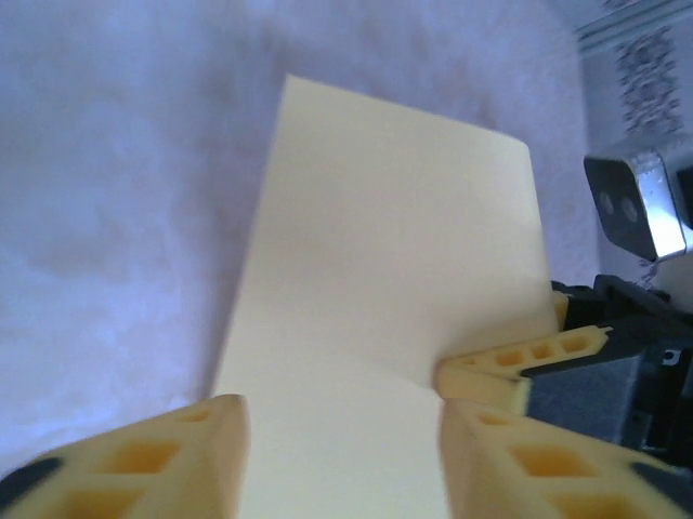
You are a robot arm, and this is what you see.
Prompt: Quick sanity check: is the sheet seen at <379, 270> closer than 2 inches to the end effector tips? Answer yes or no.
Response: No.

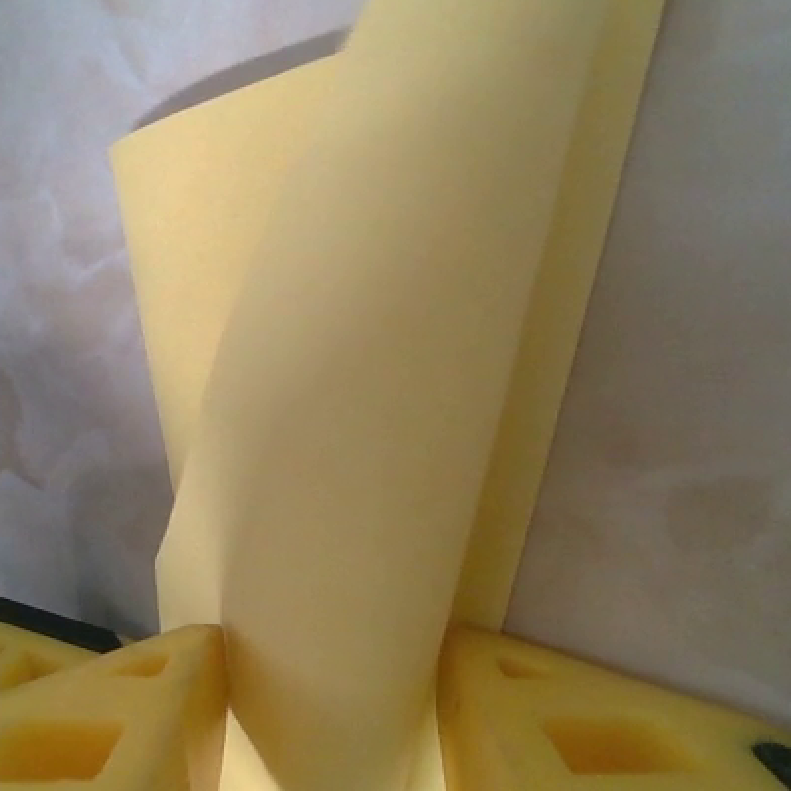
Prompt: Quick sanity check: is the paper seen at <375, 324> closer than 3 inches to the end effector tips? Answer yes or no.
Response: Yes.

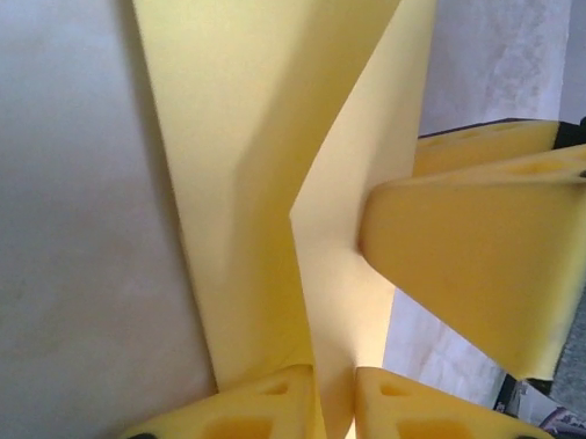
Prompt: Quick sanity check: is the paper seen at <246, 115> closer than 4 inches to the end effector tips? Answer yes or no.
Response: Yes.

